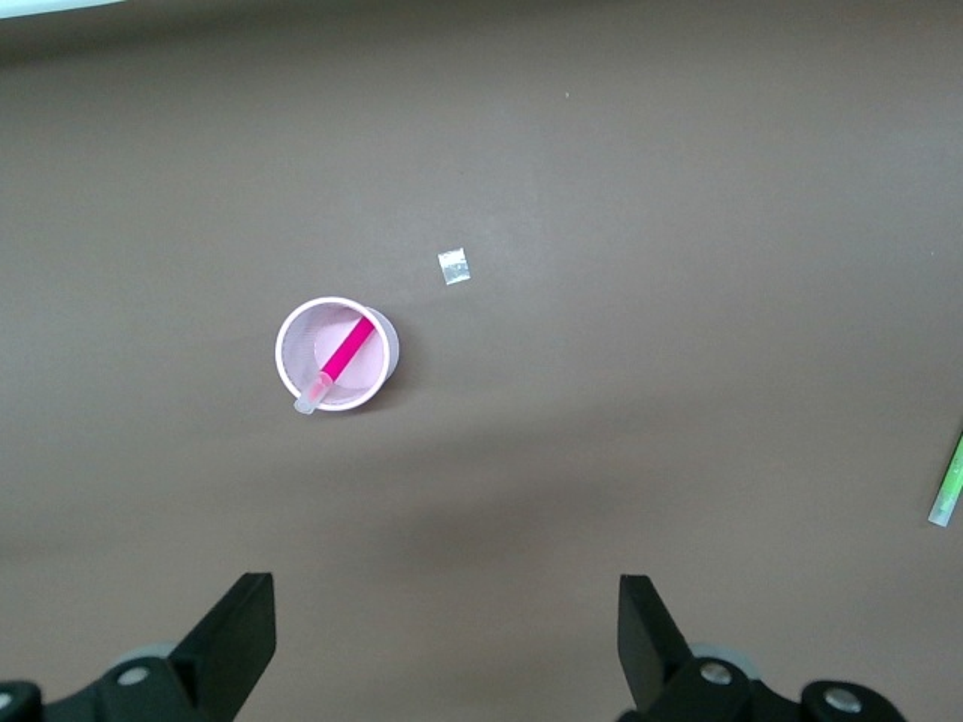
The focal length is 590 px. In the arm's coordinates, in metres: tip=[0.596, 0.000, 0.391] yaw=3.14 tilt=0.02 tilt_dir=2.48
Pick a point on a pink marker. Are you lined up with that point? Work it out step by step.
Pink marker: pixel (309, 399)
Spot straight below the gripper: (470, 392)
Gap right in the picture ≈ -0.124 m
Gap up in the picture ≈ 0.012 m
Picture right, in the arm's axes = (cos(yaw), sin(yaw)) = (cos(3.14), sin(3.14)) = (-1.000, 0.002)
Picture up, in the arm's axes = (-sin(yaw), cos(yaw)) = (-0.002, -1.000)
Move = gap right × picture right + gap up × picture up = -0.124 × (-1.000, 0.002) + 0.012 × (-0.002, -1.000) = (0.124, -0.012) m
Target = tip + move = (0.596, 0.000) + (0.124, -0.012) = (0.720, -0.012) m
Distance to move = √(0.124² + (-0.012)²) = 0.125 m
Lined up (within 0.02 m)? 0.125 ≥ 0.02, so no
